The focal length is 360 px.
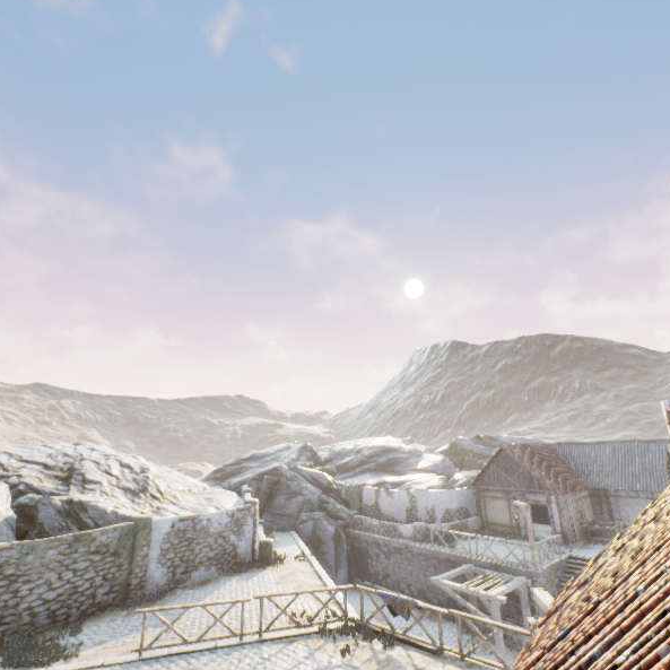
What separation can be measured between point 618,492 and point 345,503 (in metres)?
19.6

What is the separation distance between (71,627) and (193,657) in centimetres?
513

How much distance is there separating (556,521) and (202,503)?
75.6 ft

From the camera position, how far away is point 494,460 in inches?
991

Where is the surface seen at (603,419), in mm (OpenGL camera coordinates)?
(58692, -18928, -77304)

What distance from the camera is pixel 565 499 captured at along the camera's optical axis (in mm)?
22079

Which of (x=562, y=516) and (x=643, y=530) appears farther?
(x=562, y=516)

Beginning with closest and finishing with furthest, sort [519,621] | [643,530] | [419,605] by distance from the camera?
[643,530] → [419,605] → [519,621]

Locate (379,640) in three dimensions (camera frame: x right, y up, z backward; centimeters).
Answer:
(140, -971, -1107)

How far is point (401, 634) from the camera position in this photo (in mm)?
11148

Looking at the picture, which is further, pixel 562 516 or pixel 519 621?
pixel 562 516

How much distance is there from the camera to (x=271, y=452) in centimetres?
3867

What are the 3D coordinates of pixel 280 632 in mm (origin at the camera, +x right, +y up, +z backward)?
(-1796, -9969, -11726)

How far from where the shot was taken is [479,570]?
18.2 metres

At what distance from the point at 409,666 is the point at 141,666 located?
7654 millimetres

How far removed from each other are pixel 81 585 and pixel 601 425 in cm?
9150

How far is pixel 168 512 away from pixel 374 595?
1405 centimetres

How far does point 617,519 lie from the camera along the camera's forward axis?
23366 mm

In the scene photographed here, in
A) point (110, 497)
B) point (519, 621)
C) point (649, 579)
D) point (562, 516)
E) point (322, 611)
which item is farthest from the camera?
point (562, 516)

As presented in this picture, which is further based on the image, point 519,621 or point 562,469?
point 562,469

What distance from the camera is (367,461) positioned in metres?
38.7

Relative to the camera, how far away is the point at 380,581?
77.0ft

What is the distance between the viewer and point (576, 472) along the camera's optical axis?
2584 centimetres
